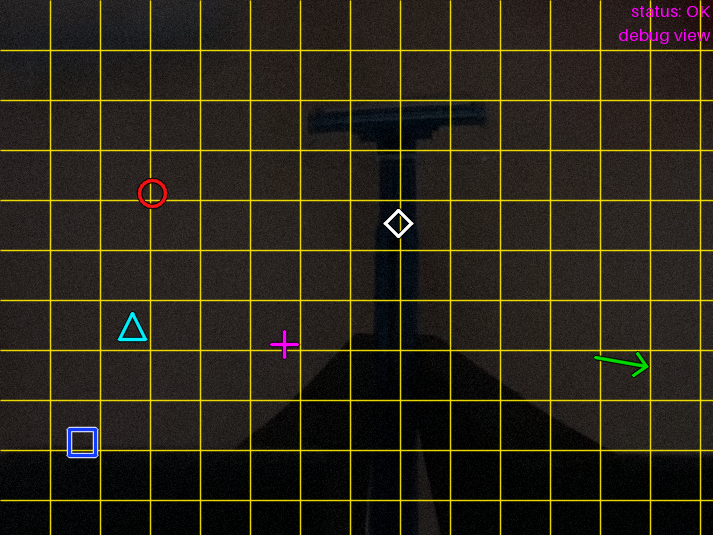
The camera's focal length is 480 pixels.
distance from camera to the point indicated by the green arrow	153 millimetres.
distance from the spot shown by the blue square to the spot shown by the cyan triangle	36 millimetres.
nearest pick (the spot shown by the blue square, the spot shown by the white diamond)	The spot shown by the white diamond.
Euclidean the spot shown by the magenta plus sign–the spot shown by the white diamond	66 millimetres.
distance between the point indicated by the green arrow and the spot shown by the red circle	170 millimetres.
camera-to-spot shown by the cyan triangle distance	150 millimetres.
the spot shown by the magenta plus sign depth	151 millimetres.
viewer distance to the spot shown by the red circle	161 millimetres.
